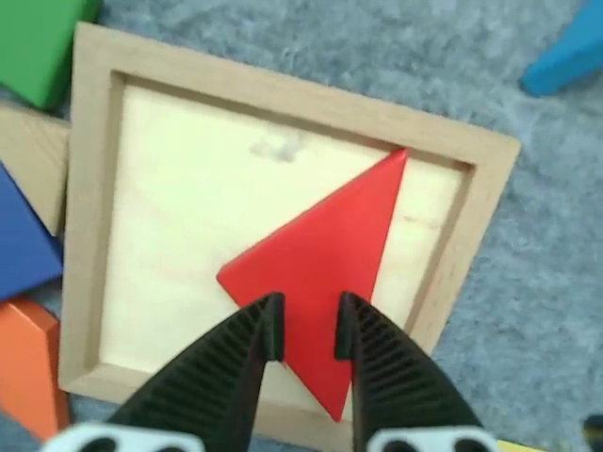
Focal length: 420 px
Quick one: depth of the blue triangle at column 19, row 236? 129 mm
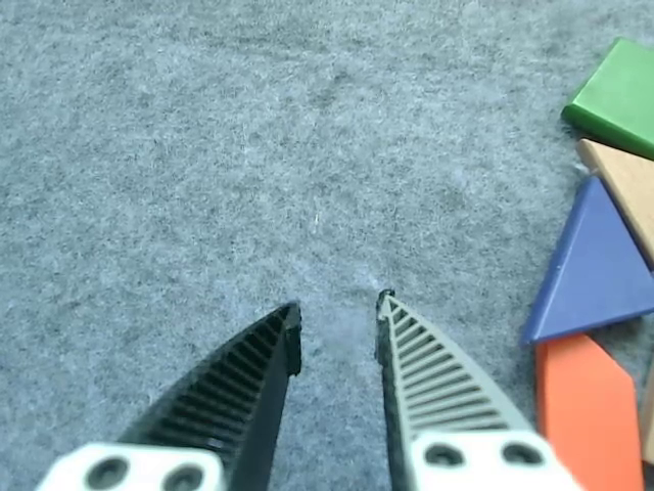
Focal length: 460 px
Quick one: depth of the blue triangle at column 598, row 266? 140 mm
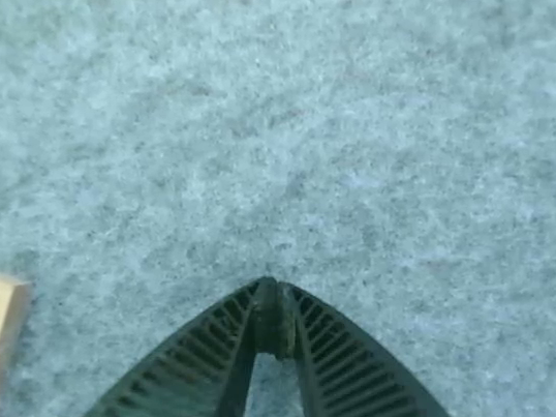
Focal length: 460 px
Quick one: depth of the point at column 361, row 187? 129 mm
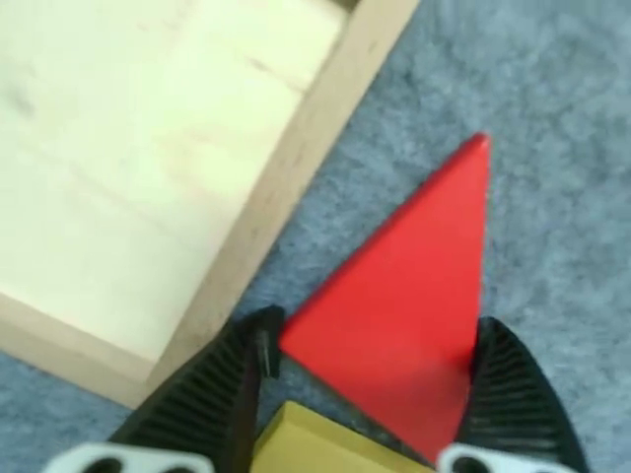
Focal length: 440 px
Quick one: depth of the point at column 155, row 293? 100 mm
